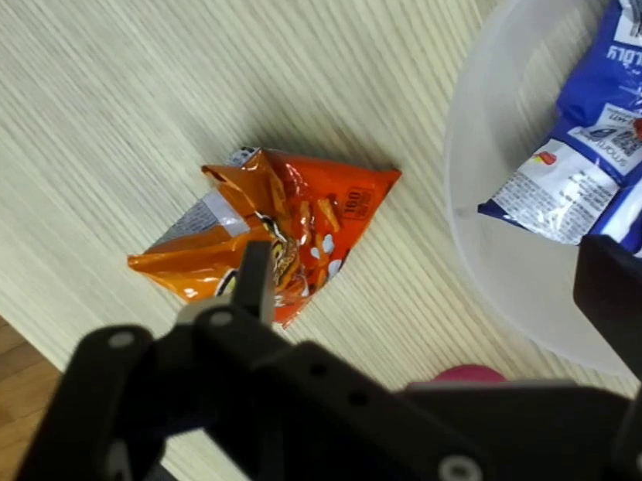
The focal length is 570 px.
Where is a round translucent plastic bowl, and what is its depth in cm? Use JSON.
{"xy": [486, 133], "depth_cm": 28.9}
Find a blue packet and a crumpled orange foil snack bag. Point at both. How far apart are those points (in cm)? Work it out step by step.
Blue packet: pixel (639, 98), depth ~ 23.9 cm
Crumpled orange foil snack bag: pixel (314, 233), depth ~ 26.6 cm
Difference across the image ~ 14.9 cm
Depth difference = 26.6 - 23.9 = 2.7 cm
Distance = sqrt(difference across the image**2 + depth difference**2) = sqrt(14.9**2 + 2.7**2) = 15.1 cm
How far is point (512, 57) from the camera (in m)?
0.28
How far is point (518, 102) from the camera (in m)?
0.28
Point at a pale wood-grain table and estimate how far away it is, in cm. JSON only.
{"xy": [52, 94], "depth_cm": 29.4}
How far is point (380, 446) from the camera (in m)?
0.07
